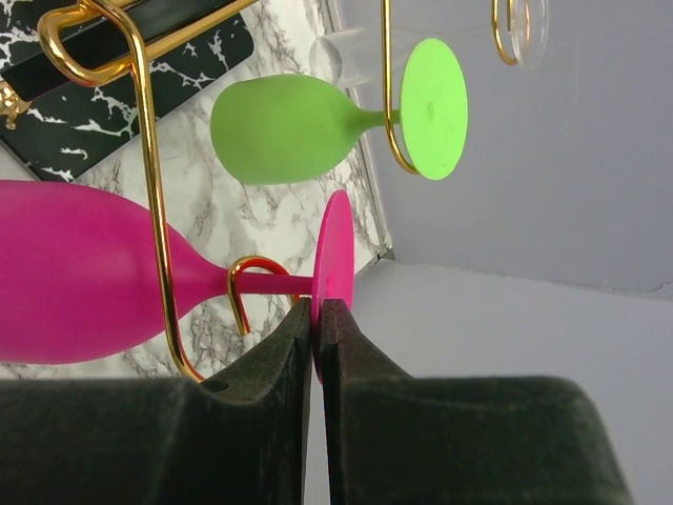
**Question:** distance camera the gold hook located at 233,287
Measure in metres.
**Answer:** 0.158 metres.

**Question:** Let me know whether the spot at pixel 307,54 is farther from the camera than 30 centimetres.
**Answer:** Yep.

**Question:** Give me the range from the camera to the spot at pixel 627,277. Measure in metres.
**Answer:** 0.534 metres.

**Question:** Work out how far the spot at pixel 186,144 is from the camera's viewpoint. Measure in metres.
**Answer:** 0.431 metres.

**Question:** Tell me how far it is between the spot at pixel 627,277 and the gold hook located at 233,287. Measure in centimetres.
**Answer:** 56.1 centimetres.

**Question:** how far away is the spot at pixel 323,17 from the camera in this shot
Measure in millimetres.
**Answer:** 558 millimetres.

